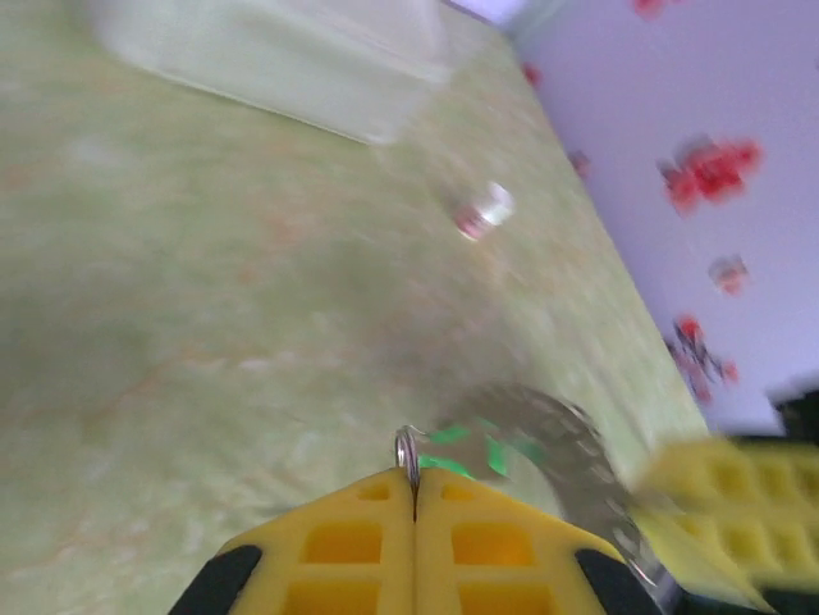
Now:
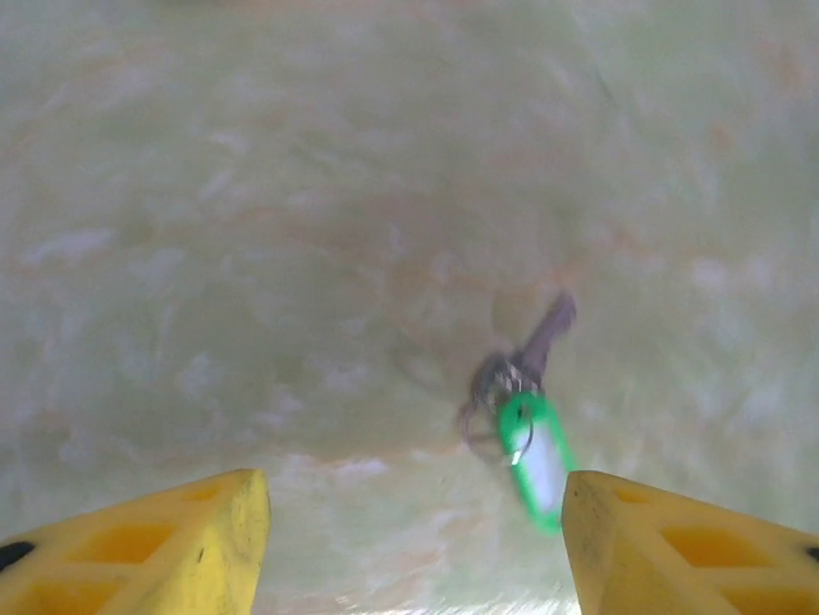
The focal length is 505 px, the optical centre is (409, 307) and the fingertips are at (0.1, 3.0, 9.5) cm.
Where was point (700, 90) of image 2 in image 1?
[228, 246]
